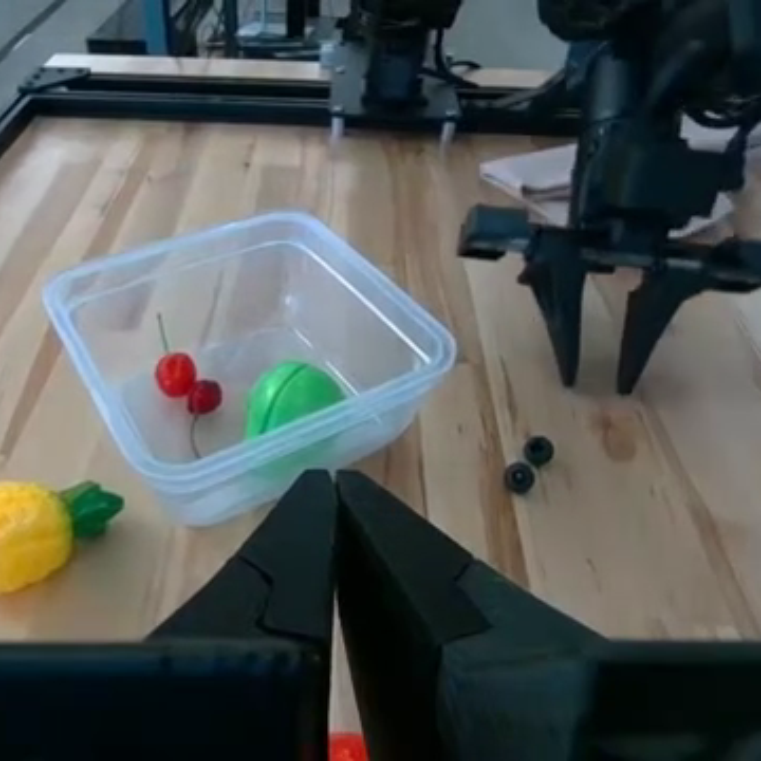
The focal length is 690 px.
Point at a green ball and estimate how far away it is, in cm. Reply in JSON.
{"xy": [299, 390], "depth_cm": 34.2}
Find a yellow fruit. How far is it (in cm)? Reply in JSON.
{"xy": [11, 525], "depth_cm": 29.0}
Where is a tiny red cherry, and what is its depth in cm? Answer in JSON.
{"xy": [176, 370], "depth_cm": 39.1}
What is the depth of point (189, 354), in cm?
43.1
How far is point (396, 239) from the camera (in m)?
0.53
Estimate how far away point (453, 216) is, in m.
0.56
